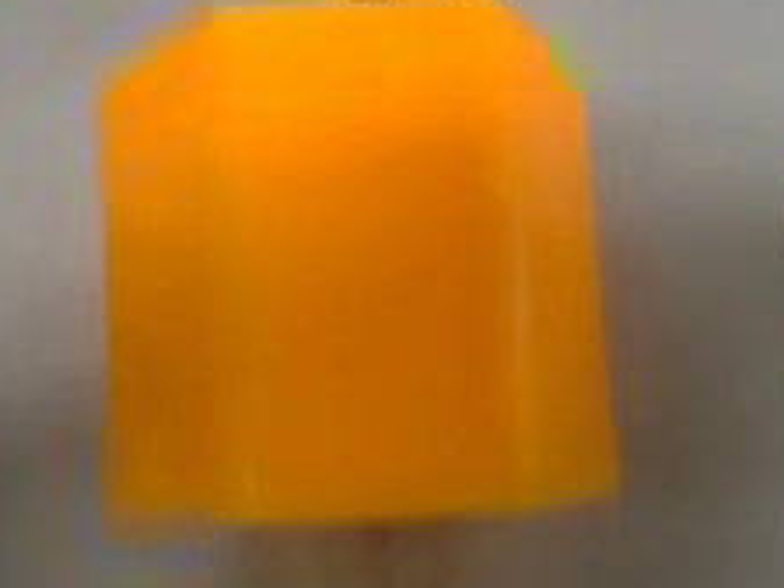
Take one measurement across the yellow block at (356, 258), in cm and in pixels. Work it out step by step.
Real size ~ 2.9 cm
Endpoints: (350, 2), (363, 520)
Size in pixels = sqrt((363 - 350)**2 + (520 - 2)**2) = 518 px
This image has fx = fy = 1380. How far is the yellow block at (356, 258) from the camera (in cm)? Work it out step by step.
Distance = focal length * real size / size in pixels = 1380 * 2.9 / 518 = 7.7 cm
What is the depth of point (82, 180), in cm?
10.3
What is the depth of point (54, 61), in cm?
10.5
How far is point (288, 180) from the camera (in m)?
0.076
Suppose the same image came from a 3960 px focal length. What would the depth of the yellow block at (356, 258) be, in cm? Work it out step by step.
Distance = focal length * real size / size in pixels = 3960 * 2.9 / 518 = 22.2 cm
